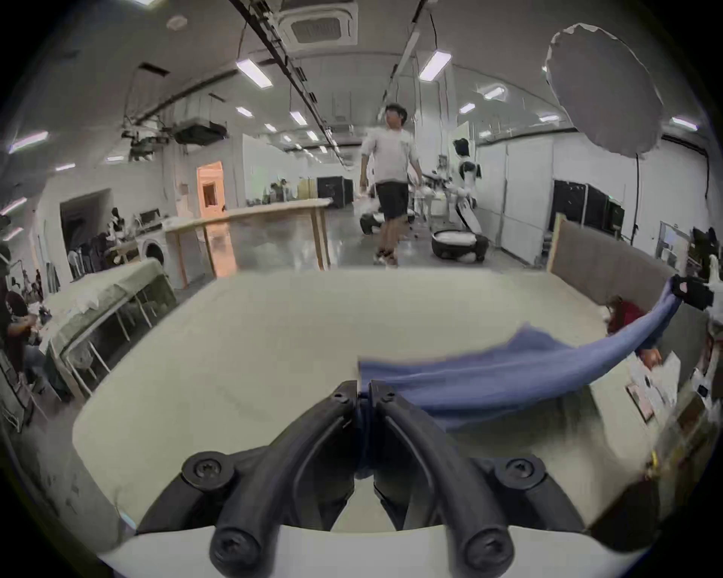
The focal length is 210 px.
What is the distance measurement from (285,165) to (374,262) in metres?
6.974

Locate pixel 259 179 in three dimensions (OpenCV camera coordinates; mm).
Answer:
(-3557, -3822, 6255)

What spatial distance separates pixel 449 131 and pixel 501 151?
281.3 centimetres

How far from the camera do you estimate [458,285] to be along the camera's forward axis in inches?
34.34

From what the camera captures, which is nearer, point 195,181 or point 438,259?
point 438,259

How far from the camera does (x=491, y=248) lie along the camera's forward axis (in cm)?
305.5

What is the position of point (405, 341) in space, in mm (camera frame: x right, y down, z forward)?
(118, 141, 562)

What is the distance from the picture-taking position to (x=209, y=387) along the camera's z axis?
39.2 cm

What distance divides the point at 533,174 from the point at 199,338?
11.692 feet

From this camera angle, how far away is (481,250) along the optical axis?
2.346 metres

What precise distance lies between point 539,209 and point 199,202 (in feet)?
29.286

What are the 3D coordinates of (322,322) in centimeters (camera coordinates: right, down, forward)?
(-12.0, 10.2, 64.8)

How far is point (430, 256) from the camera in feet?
8.888

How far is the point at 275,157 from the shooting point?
6.807m

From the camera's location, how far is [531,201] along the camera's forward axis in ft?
6.916

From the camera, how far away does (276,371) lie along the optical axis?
0.461m

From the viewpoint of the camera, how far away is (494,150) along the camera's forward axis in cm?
266.8

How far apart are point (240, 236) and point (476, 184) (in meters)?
5.706

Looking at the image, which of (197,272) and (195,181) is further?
(195,181)

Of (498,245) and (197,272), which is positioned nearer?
(197,272)

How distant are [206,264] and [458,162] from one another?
141.15 inches

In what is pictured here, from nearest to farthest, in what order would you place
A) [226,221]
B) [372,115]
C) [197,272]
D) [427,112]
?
1. [226,221]
2. [197,272]
3. [427,112]
4. [372,115]

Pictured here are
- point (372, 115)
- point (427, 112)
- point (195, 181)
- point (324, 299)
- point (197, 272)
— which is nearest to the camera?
point (324, 299)
